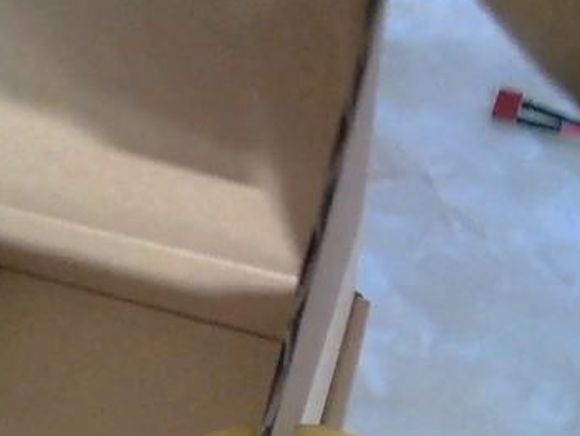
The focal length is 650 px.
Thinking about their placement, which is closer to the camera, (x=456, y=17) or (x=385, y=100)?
(x=385, y=100)

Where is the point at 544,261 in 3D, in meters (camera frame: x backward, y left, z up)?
(-0.260, -0.101, -0.017)

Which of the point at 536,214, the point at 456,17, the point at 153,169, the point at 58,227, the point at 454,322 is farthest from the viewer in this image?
the point at 456,17

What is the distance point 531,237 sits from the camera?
266 millimetres

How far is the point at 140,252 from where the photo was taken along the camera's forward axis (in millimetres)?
195

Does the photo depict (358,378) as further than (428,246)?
No

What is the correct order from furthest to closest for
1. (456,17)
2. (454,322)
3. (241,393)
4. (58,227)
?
(456,17) → (454,322) → (241,393) → (58,227)

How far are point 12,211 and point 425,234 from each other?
0.157 meters

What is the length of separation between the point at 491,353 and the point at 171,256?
0.125 m

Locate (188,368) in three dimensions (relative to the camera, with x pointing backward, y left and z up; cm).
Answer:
(-22.8, 3.6, -5.3)

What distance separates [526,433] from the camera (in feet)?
0.740

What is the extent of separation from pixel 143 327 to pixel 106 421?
0.117ft

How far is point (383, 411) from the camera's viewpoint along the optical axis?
0.230 meters

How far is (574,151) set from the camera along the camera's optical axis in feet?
0.944

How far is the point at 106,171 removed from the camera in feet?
0.486

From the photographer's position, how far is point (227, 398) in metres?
0.223

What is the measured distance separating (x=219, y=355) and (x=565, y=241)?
14.6 centimetres

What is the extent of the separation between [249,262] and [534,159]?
0.533ft

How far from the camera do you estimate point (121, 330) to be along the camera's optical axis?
9.29 inches

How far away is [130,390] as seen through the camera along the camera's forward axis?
223mm

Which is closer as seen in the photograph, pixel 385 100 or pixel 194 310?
pixel 194 310

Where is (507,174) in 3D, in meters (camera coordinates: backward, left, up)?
(-0.282, -0.093, 0.018)
